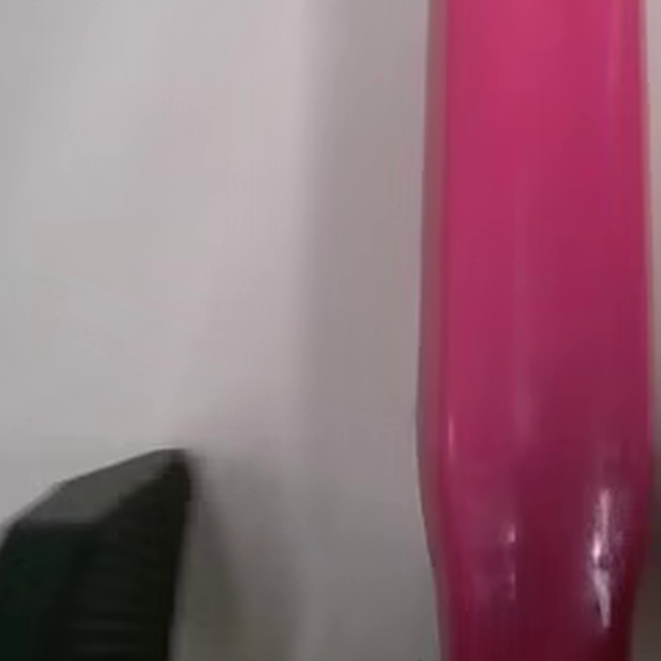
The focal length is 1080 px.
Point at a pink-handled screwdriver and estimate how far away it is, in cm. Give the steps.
Position in the image: (541, 337)
Opposite edges: (420, 461), (654, 461)
Span in the image = 654 - 420 = 234 px
Real span ≈ 2.0 cm
Distance from the camera = focal length × real span / span in the image = 1080 × 2.0 / 234 = 9.2 cm
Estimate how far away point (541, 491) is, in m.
0.087
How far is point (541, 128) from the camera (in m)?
0.093
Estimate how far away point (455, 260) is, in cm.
9.3
